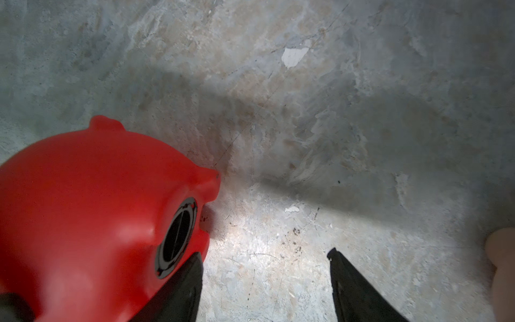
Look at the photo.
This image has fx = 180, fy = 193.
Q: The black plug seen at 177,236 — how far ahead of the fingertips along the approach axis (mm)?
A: around 15 millimetres
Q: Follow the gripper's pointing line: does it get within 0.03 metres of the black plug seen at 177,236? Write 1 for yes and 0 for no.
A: 0
